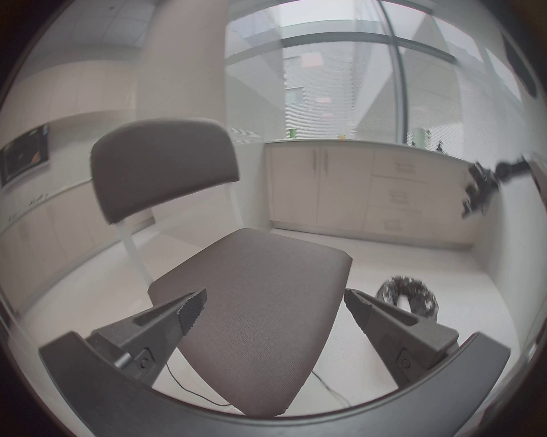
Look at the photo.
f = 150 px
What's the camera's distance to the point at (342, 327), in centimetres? Roughly 53.3 cm.
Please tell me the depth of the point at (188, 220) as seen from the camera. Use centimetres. 109.7 cm from the camera.
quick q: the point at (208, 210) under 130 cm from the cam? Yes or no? yes
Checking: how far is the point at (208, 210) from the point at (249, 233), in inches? It's about 23.9 in.
